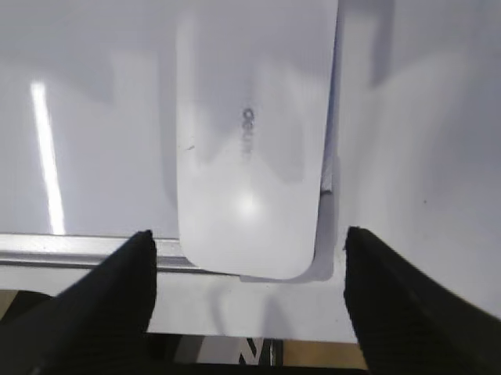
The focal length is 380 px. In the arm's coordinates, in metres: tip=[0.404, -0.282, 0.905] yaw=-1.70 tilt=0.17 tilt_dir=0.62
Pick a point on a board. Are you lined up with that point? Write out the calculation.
Board: pixel (86, 117)
Spot straight below the gripper: (258, 203)
Error right in the picture ≈ -0.093 m
Error up in the picture ≈ 0.028 m
Picture right, in the arm's axes = (cos(yaw), sin(yaw)) = (cos(-1.70), sin(-1.70)) = (-0.129, -0.992)
Picture up, in the arm's axes = (-sin(yaw), cos(yaw)) = (0.992, -0.129)
Move = error right × picture right + error up × picture up = -0.093 × (-0.129, -0.992) + 0.028 × (0.992, -0.129) = (0.040, 0.089) m
Goal = tip + move = (0.404, -0.282) + (0.040, 0.089) = (0.444, -0.193) m
Length of the move = √(0.040² + 0.089²) = 0.098 m
Lined up (within 0.02 m)? 0.098 ≥ 0.02, so no
